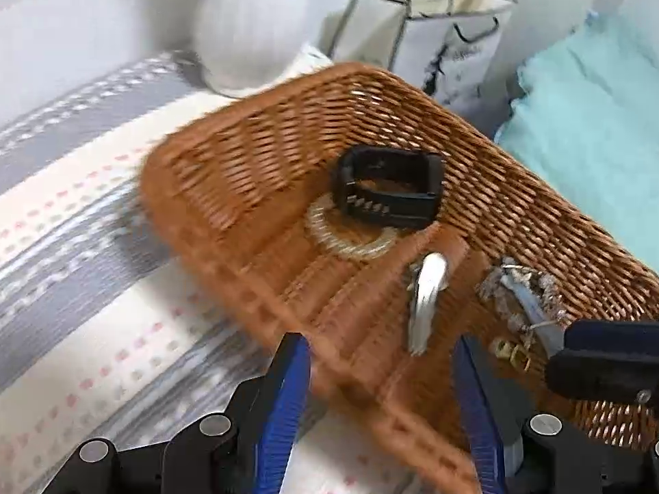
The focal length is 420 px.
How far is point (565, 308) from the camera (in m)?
0.261
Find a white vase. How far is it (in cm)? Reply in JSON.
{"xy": [251, 14], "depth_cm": 25.8}
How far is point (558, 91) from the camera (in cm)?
40.6
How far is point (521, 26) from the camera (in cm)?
70.3
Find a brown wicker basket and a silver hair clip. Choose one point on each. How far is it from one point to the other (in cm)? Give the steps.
Brown wicker basket: pixel (228, 189), depth ≈ 23.0 cm
Silver hair clip: pixel (430, 273), depth ≈ 22.8 cm
Offset in the image plane ≈ 12.3 cm
Depth offset = 23.0 − 22.8 = 0.2 cm
Straight-line distance = √(offset in the image plane² + depth offset²) = √(12.3² + 0.2²) = 12.3 cm
